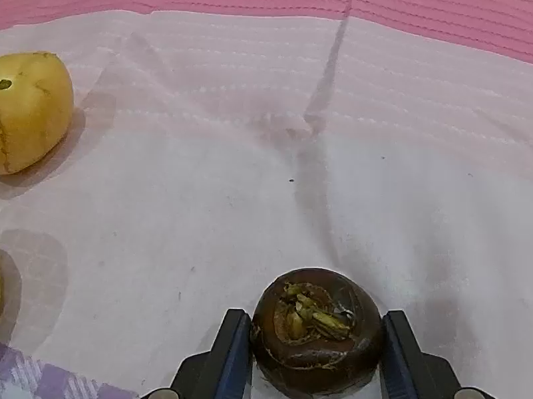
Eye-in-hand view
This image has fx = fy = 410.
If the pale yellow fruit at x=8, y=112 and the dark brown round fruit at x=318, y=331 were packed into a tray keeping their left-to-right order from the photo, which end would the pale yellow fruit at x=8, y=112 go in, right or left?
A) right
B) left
B
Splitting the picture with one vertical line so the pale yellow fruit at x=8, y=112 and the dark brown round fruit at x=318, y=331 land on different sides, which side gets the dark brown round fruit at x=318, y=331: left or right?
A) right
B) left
A
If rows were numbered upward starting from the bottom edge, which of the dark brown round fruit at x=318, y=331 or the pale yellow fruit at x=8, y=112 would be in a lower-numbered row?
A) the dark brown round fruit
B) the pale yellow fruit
A
